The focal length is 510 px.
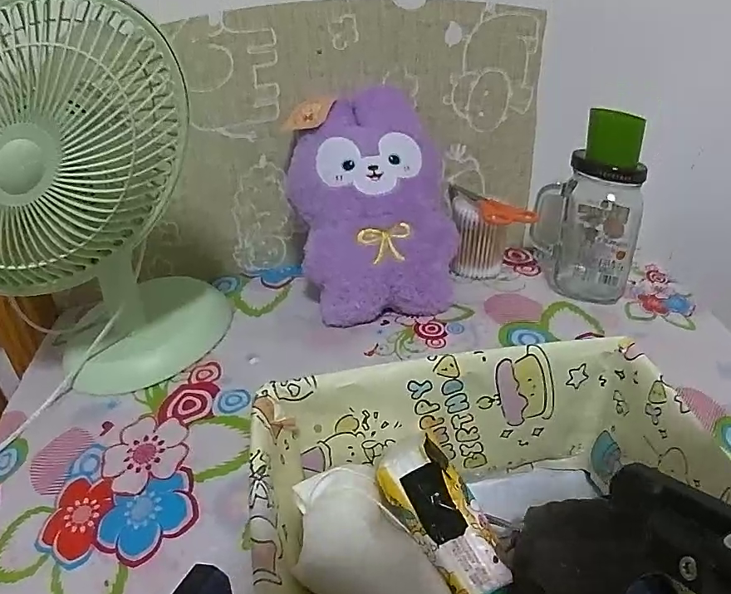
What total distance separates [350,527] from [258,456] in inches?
1.79

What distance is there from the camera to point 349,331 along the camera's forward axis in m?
0.441

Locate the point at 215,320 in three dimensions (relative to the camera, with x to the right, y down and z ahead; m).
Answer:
(-0.136, 0.017, 0.453)

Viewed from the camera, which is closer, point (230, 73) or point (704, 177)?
point (230, 73)

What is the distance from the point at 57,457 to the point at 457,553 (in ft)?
1.020

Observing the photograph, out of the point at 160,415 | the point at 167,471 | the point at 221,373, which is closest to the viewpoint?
the point at 167,471

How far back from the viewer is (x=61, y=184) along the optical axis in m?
0.272

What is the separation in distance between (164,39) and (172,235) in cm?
28.5

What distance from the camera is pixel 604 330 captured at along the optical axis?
0.425m

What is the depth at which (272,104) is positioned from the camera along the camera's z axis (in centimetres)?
48.2

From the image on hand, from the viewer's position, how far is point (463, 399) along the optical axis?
9.56 inches

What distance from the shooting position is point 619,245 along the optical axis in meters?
0.430

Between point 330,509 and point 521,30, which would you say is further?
point 521,30

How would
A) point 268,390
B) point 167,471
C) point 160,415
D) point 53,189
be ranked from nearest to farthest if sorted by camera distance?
point 268,390, point 53,189, point 167,471, point 160,415

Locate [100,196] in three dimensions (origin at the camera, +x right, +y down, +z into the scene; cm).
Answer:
(-16.8, -7.3, 29.3)

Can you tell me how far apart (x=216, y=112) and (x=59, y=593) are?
43.1 cm

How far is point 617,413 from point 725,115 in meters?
0.524

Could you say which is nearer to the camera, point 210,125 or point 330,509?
point 330,509

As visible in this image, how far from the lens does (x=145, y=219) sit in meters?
0.335

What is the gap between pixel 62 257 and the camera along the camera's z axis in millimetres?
302

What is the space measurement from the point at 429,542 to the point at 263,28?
46.3 centimetres

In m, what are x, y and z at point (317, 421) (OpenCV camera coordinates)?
(-0.023, 0.058, 0.234)

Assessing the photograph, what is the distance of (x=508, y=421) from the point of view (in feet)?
0.823
